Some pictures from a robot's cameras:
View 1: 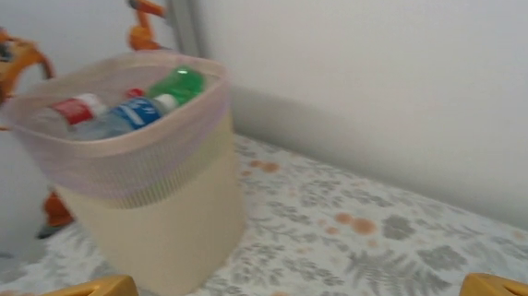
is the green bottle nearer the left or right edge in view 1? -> left
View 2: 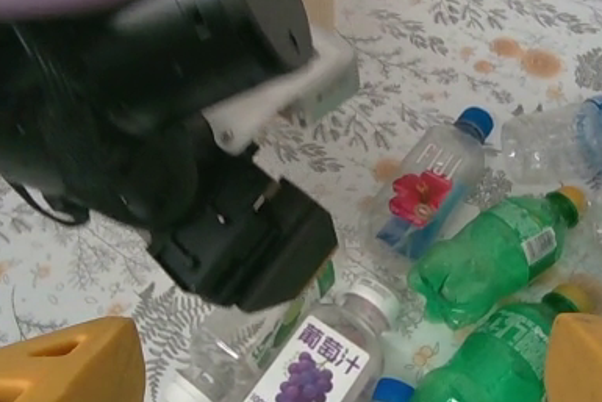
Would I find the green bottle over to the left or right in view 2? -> right
